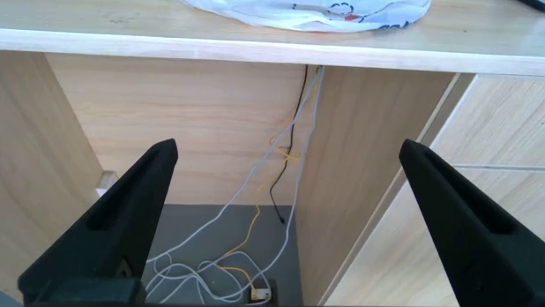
Q1. Not the pixel distance, the real one: how far is pixel <368, 24> from pixel <218, 275> (cm)? Answer in JSON.
A1. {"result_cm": 97.2}

Q2. Which is at less depth: pixel <218, 275> or pixel <452, 99>? Answer in JSON.
A2. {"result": "pixel <452, 99>"}

Q3. Which is at less depth: pixel <286, 261> or pixel <368, 24>? Answer in JSON.
A3. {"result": "pixel <368, 24>"}

Q4. distance from camera to pixel <327, 55> (cm)? Answer in JSON.
A4. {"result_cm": 25.1}

Q5. From where the camera sits, does pixel <395, 243> lie nearer than pixel <129, 93>? Answer in JSON.
A5. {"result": true}

Q6. how far is pixel <395, 243> from pixel <286, 261> in real life
Report lengths in cm. Answer in JSON.
A6. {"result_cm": 61.3}

Q7. I'd like to know the distance between pixel <327, 55> and pixel <129, 93>. Report lengths in cm. Answer in JSON.
A7. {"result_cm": 72.2}

